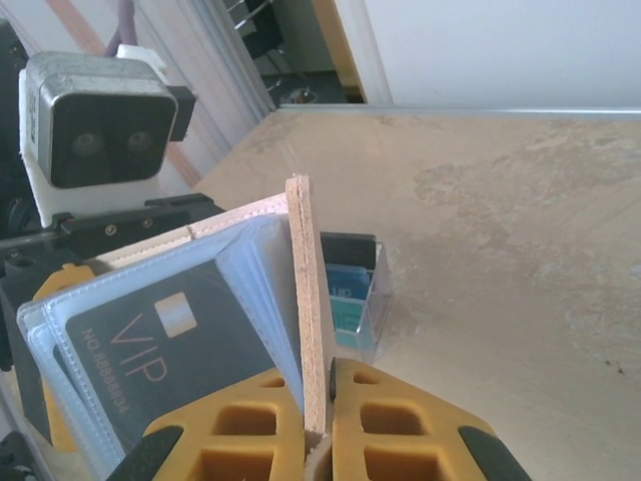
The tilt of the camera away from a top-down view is 49 degrees.
